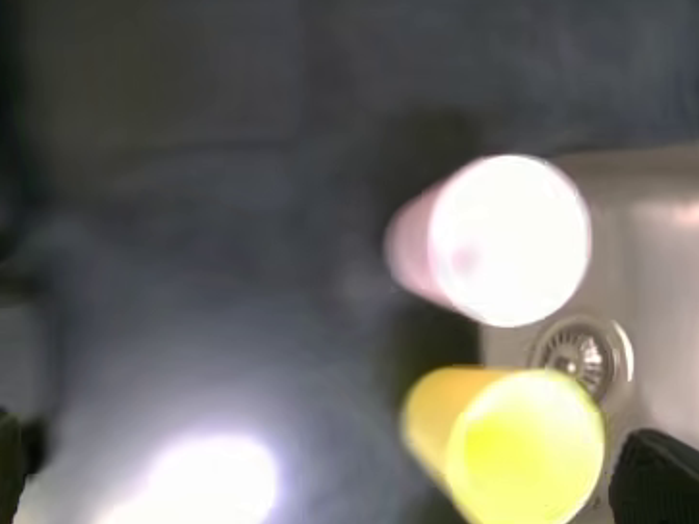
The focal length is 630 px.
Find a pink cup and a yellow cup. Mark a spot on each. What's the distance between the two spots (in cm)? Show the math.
Pink cup: pixel (491, 241), depth ~ 30.5 cm
Yellow cup: pixel (509, 449), depth ~ 32.1 cm
Offset in the image plane ~ 10.8 cm
Depth offset = 32.1 - 30.5 = 1.6 cm
Distance = sqrt(offset in the image plane**2 + depth offset**2) = sqrt(10.8**2 + 1.6**2) = 10.9 cm
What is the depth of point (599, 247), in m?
0.409
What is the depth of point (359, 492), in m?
0.357
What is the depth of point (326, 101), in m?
0.360
